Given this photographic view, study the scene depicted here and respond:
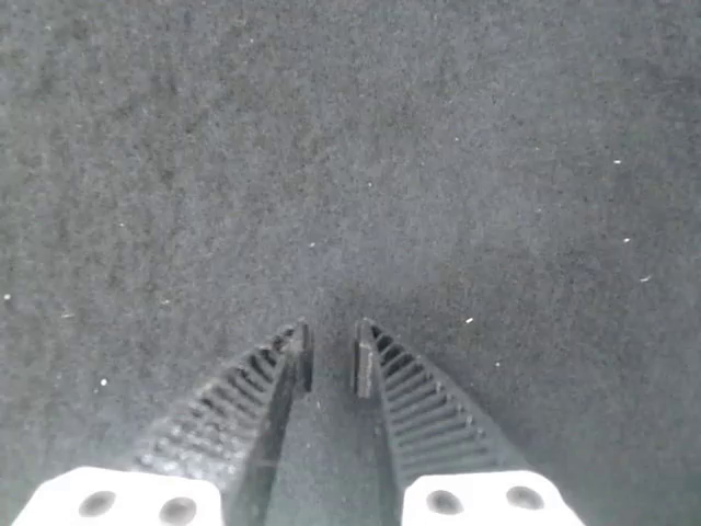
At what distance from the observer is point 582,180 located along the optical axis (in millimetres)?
145

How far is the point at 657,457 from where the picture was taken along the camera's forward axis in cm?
14.0

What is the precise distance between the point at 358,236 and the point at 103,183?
8.0 cm

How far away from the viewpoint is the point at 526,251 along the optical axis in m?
0.145

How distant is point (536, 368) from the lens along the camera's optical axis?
14.3cm

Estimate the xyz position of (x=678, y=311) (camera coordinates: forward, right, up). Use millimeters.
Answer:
(143, 92, -14)

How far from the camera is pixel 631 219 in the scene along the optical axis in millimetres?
144

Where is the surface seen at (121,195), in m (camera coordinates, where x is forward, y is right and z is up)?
(0.151, -0.073, 0.021)

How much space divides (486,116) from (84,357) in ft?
0.460

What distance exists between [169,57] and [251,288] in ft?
0.250

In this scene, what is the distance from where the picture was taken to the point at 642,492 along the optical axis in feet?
0.459

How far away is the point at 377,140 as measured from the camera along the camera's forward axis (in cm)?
14.9

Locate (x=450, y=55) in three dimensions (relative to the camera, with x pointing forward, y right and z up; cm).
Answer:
(14.9, 2.8, 6.3)

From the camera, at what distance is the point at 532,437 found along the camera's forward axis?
0.142 metres

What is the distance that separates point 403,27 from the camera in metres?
0.150

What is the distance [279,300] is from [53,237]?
0.072m

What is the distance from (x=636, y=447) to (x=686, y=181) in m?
0.078

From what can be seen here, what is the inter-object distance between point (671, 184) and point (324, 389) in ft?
0.386
